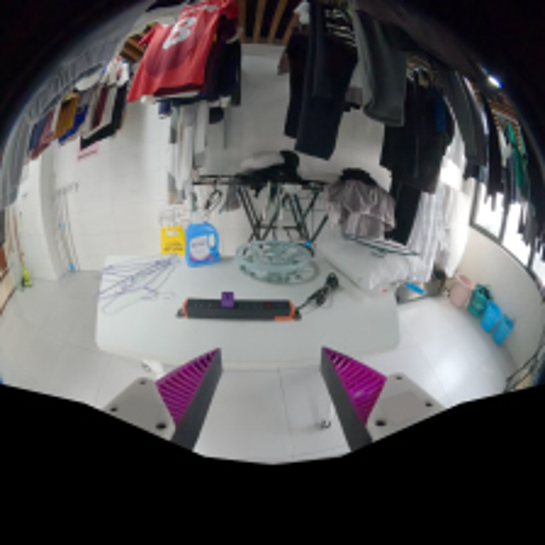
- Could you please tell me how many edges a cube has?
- Twelve edges
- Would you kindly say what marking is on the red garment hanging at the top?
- A white letter or number
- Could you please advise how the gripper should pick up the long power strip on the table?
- Grasp it across its narrow width near the middle, and keep its cable from snagging.
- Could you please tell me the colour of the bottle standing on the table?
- Blue
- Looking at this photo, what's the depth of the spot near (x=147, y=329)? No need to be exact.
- 52 centimetres
